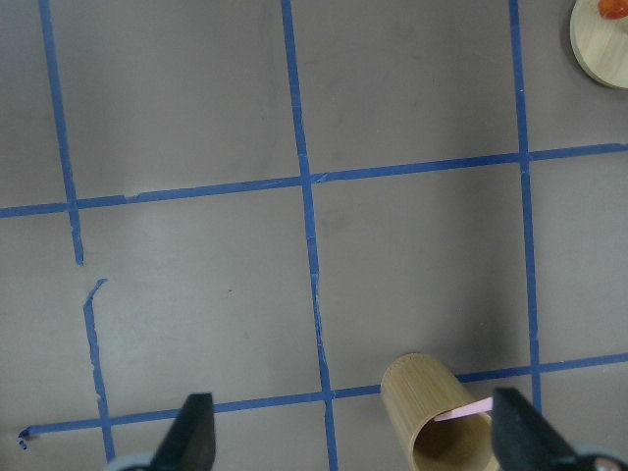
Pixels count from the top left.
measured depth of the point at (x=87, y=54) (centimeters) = 46.1
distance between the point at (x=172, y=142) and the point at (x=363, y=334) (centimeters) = 28.8
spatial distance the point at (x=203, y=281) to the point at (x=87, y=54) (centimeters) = 25.9
